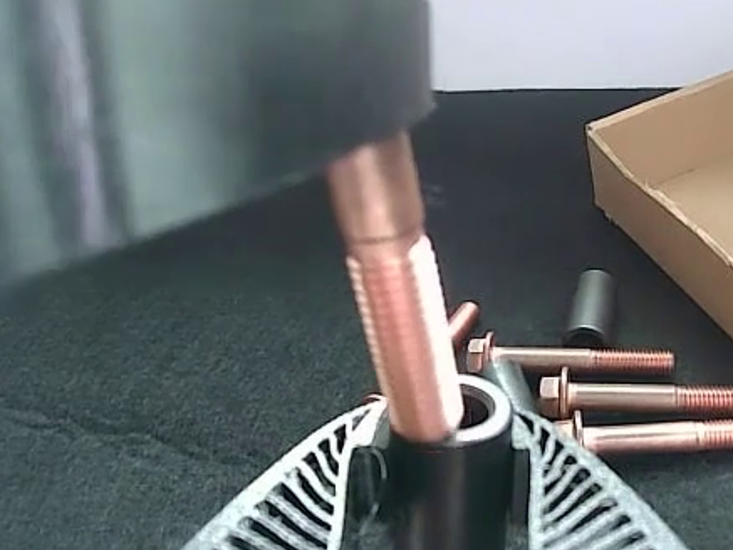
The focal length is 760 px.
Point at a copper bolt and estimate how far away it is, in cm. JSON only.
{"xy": [539, 359], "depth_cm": 27.7}
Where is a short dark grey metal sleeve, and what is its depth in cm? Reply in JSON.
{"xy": [591, 324], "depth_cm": 28.7}
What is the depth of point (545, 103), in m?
0.460
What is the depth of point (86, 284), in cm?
40.7
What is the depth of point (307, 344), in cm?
33.4
